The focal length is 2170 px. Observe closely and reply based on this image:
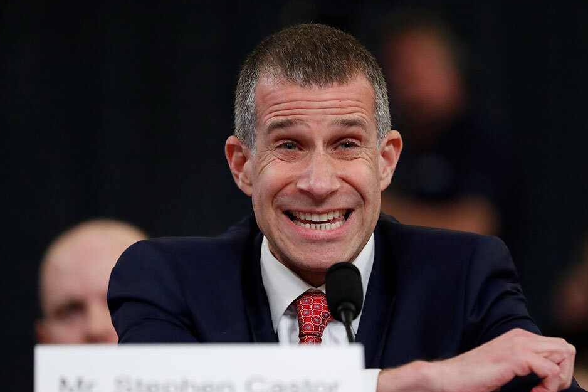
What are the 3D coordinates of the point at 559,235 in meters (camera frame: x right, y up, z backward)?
(1.22, -0.18, -9.94)

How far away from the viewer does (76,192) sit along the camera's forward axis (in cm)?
1000

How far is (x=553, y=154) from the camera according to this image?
1000cm

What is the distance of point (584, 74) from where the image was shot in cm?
1004

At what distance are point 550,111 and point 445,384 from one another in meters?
7.14

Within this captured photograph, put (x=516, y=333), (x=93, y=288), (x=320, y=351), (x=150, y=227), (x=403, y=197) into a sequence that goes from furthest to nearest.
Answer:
(x=150, y=227) > (x=403, y=197) > (x=93, y=288) > (x=516, y=333) > (x=320, y=351)

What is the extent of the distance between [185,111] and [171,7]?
50 cm

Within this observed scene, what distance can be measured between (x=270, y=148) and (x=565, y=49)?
6.52m

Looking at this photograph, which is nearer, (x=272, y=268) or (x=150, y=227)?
(x=272, y=268)

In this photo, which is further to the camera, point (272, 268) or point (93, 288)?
point (93, 288)

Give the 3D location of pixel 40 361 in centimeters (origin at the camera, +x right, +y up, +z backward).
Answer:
(-29, -19, -245)

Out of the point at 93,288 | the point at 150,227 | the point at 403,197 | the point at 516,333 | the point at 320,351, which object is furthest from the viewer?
the point at 150,227

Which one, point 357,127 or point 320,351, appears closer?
point 320,351

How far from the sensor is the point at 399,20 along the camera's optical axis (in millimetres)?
8330

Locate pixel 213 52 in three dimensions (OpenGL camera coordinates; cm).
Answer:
(-38, 67, -1014)

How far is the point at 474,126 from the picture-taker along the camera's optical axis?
806cm

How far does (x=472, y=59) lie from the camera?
997 cm

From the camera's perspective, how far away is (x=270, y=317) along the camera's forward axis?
3.68m

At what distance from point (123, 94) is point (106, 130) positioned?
0.19 meters

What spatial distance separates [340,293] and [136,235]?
103 inches

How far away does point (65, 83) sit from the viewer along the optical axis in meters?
10.1

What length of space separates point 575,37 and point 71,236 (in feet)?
16.6

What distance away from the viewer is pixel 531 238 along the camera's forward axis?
9.85m
